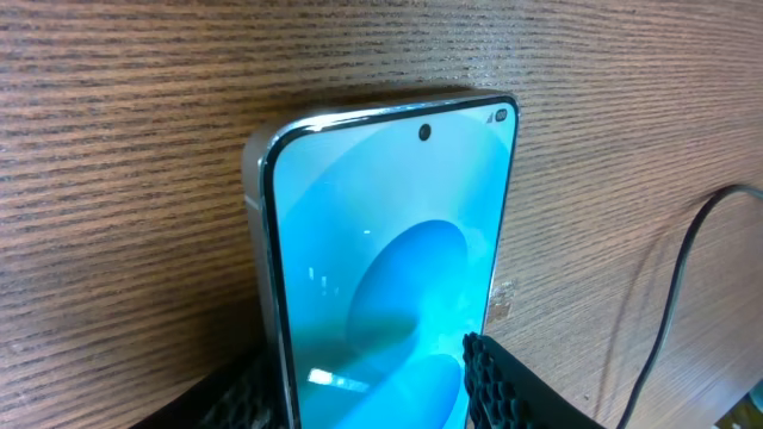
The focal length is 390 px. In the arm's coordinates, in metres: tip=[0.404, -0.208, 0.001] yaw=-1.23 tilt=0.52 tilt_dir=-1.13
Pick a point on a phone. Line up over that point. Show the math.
Phone: pixel (377, 179)
Where the gripper would land: (378, 352)
Offset right in the image ≈ -0.002 m
Offset up in the image ≈ 0.046 m
Image right, in the arm's axes = (cos(yaw), sin(yaw)) = (cos(-1.23), sin(-1.23)) = (0.334, -0.942)
Image up, in the arm's axes = (-sin(yaw), cos(yaw)) = (0.942, 0.334)
Move = offset right × image right + offset up × image up = -0.002 × (0.334, -0.942) + 0.046 × (0.942, 0.334) = (0.043, 0.017) m
Target = tip + move = (0.404, -0.208) + (0.043, 0.017) = (0.447, -0.191) m
Length of the move = √(0.043² + 0.017²) = 0.046 m
Lined up to begin with (within 0.02 m)? 0.046 ≥ 0.02, so no
